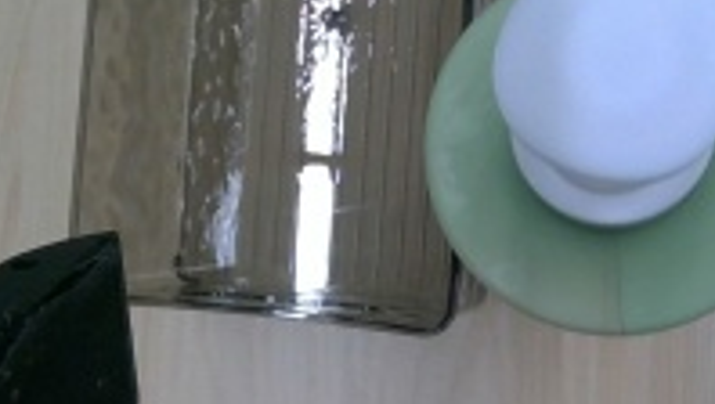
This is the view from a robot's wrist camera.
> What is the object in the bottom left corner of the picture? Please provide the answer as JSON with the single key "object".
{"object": "black gripper finger"}
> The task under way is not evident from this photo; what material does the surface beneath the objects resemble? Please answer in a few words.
Light-coloured wood
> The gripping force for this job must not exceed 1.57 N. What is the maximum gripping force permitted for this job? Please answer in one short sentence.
The maximum permitted gripping force is 1.57 N.
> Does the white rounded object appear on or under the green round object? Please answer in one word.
On
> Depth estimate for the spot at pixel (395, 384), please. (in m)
approximately 0.357 m
